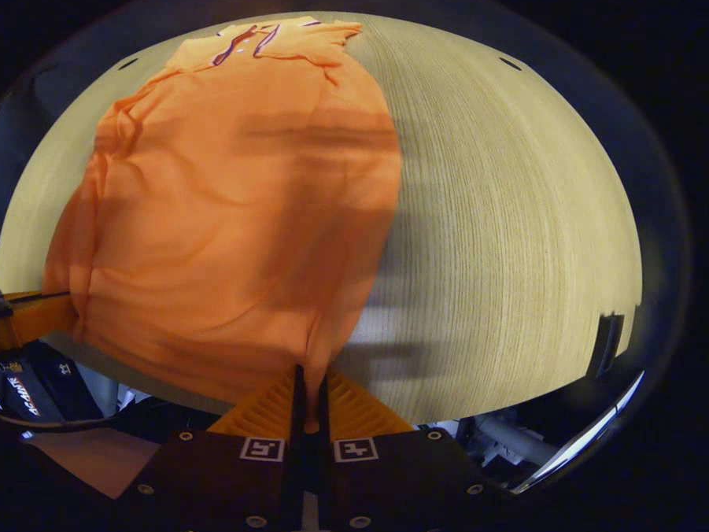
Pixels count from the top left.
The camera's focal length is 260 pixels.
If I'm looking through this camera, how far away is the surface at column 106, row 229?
Approx. 0.135 meters.
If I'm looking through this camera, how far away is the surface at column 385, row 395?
Approx. 0.158 meters.
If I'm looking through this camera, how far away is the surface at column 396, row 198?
Approx. 0.163 meters.
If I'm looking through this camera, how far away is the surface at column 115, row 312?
Approx. 0.132 meters.
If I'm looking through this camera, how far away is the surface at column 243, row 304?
Approx. 0.146 meters.
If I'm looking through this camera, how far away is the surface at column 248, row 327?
Approx. 0.143 meters.
